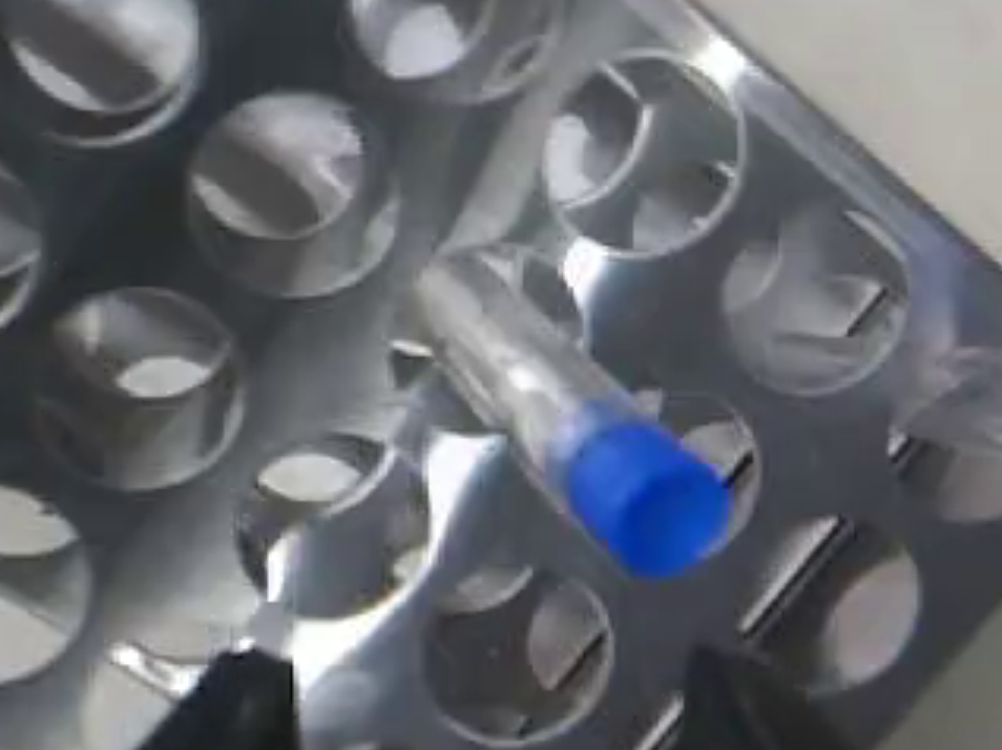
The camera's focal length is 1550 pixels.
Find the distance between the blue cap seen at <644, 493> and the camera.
Approximately 13 centimetres.

